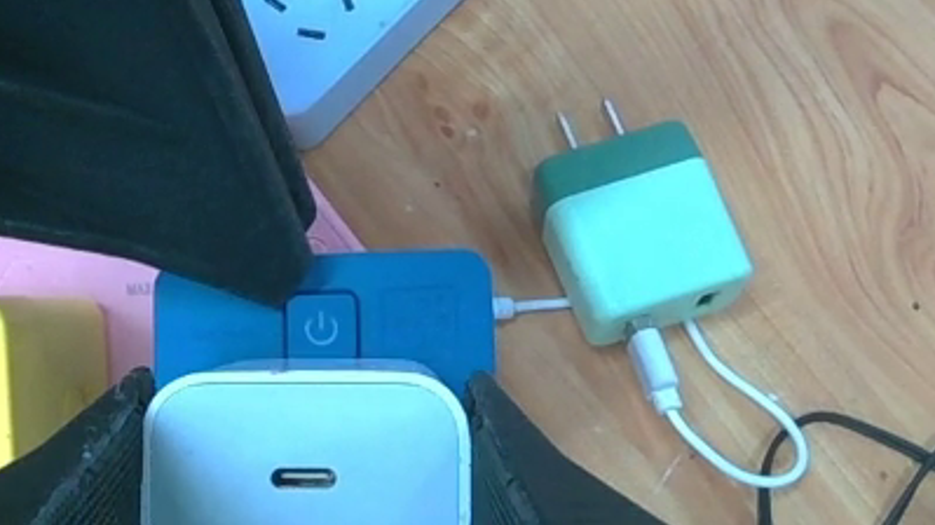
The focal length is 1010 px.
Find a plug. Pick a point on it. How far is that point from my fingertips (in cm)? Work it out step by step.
Where the fingertips would meet: at (311, 398), depth ≈ 14.9 cm
Plug: at (640, 235), depth ≈ 24.1 cm
Forward = object depth - fingertip depth = 24.1 - 14.9 = 9.2 cm
Right of the fingertips ≈ 7.5 cm
Down from the fingertips ≈ -2.7 cm
Total distance = √(forward² + right² + down²) = √(9.2² + 7.5² + (-2.7)²) = 12.2 cm
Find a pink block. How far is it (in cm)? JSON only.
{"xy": [19, 270], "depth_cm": 23.8}
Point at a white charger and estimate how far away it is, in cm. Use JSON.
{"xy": [308, 458], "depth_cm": 12.9}
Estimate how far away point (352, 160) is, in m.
0.284
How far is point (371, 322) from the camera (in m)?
0.170
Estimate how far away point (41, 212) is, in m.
0.148
